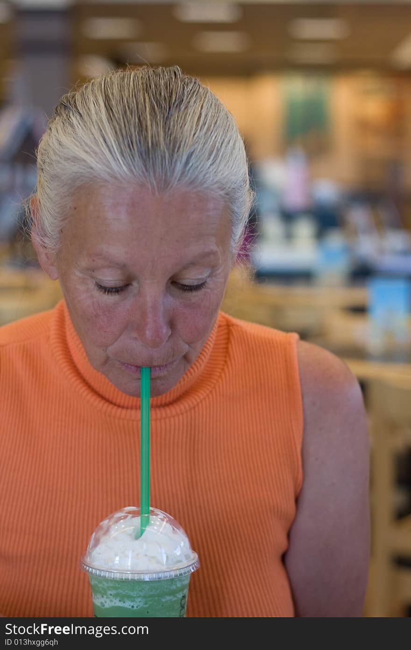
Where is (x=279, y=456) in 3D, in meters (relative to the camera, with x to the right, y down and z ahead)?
(0.10, 0.17, 1.07)

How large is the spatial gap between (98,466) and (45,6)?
8.63 meters

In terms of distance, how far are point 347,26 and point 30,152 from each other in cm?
912

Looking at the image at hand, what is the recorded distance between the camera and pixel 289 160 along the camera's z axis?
680 centimetres

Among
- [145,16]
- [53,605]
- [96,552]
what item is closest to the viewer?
[96,552]

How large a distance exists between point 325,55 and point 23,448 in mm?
10813

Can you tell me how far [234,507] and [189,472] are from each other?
0.24 feet

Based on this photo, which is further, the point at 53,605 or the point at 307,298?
the point at 307,298

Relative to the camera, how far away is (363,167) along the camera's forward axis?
11867mm

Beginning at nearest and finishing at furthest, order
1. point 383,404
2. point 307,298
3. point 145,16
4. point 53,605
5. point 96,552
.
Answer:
point 96,552
point 53,605
point 383,404
point 307,298
point 145,16

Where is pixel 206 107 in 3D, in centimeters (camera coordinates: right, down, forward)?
(0, -23, 87)

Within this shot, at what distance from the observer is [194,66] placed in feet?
38.0

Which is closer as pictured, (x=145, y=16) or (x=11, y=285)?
(x=11, y=285)

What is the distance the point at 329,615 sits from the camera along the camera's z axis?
1120mm

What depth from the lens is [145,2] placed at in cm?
871

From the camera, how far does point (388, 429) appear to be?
2.12 meters

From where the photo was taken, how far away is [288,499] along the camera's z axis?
1066mm

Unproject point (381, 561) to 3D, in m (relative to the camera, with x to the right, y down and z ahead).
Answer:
(0.46, 0.62, 2.17)

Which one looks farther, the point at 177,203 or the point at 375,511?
the point at 375,511

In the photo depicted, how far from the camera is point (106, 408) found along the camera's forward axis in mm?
1046

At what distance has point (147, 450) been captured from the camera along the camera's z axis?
0.81 m

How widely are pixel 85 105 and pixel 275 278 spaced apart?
4666mm

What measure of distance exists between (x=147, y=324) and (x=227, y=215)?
15 cm
